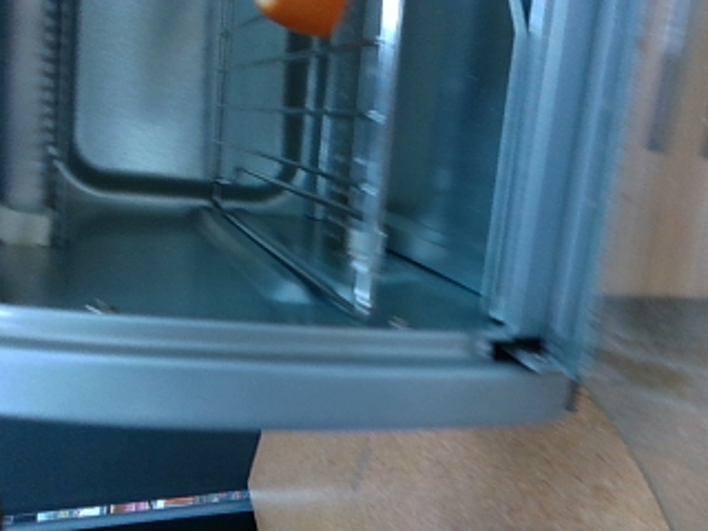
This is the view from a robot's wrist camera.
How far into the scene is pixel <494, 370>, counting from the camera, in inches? Roughly 7.6 inches
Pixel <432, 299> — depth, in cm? Roughly 22.7 centimeters
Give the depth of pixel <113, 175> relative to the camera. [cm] Roughly 36.1 centimeters
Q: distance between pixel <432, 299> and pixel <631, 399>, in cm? Roughly 10.2 centimeters
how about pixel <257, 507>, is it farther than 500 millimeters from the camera Yes
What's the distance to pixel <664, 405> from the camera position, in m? Roughly 0.255 meters
